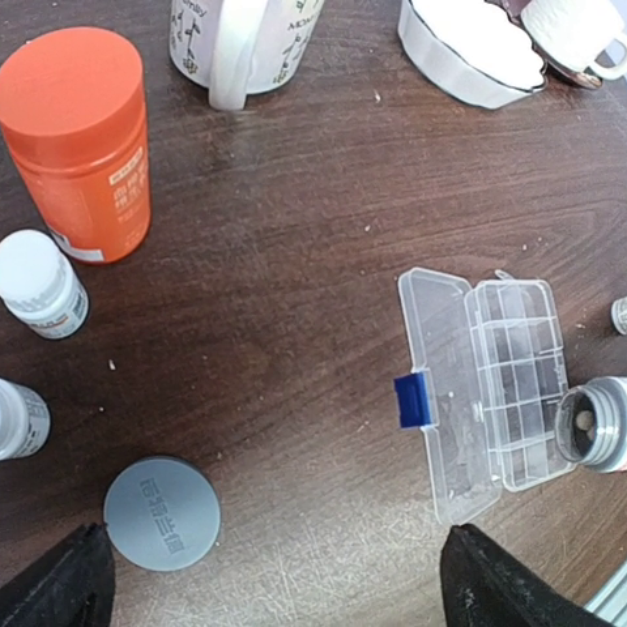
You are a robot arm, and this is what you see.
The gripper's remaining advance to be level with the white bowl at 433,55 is 10.8 inches.
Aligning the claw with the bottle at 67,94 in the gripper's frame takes 2.6 inches to the left and 4.2 inches up.
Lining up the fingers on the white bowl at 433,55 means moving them 4.6 inches to the right and 6.3 inches up.
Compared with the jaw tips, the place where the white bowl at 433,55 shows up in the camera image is higher.
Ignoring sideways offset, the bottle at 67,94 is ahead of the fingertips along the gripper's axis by 2.8 inches.
